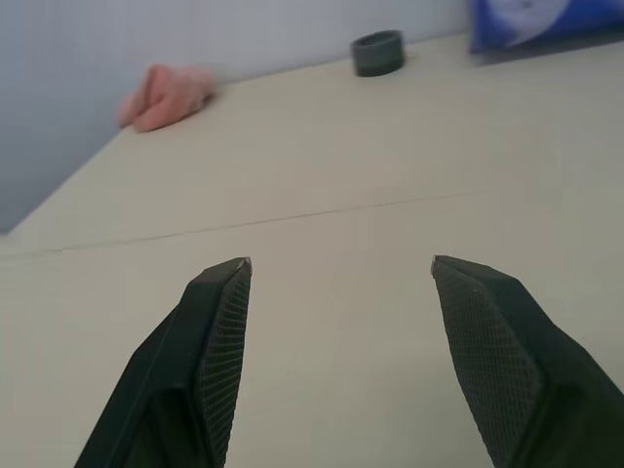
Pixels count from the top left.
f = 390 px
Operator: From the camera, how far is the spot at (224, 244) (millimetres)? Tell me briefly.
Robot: Along the camera's viewing axis, the spot at (224, 244) is 256 millimetres out.
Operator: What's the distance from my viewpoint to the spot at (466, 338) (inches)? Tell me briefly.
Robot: Looking through the camera, the spot at (466, 338) is about 3 inches away.
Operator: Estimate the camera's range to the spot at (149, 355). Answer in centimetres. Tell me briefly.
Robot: In this image, the depth of the spot at (149, 355) is roughly 6 centimetres.
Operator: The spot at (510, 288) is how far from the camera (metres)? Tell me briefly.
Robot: The camera is separated from the spot at (510, 288) by 0.07 metres.
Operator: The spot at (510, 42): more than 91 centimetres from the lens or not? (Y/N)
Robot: N
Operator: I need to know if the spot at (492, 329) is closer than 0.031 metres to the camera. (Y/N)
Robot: N
